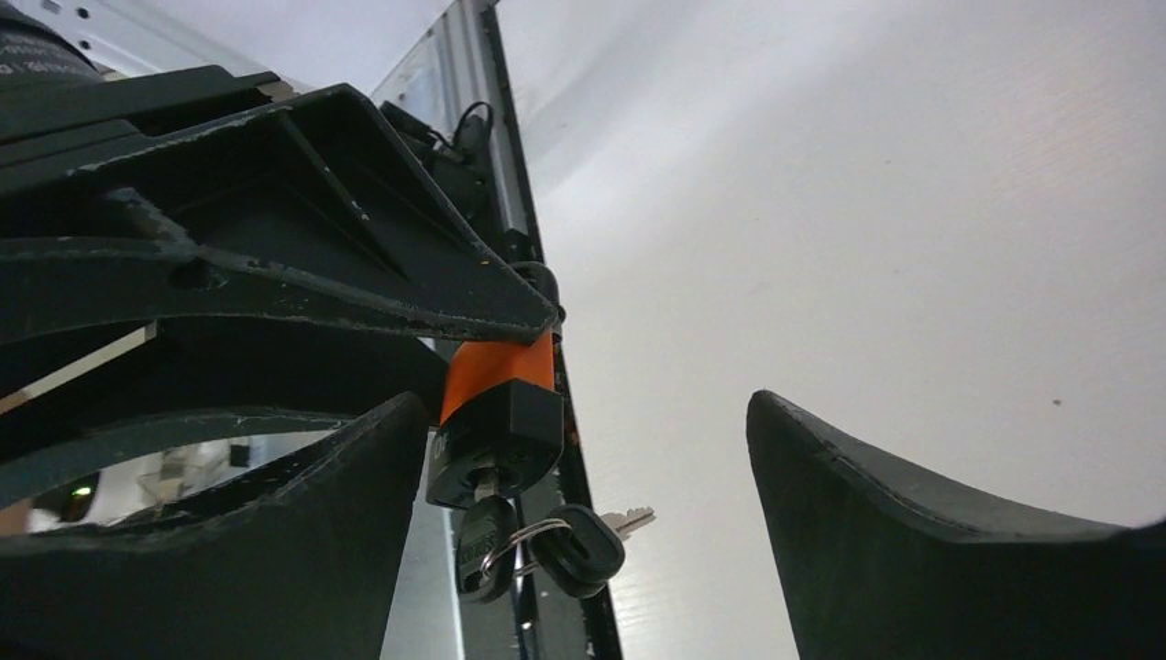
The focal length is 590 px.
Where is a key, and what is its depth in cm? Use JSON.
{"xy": [487, 528], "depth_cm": 13.6}
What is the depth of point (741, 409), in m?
0.352
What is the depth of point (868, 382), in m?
0.310
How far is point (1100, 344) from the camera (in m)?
0.253
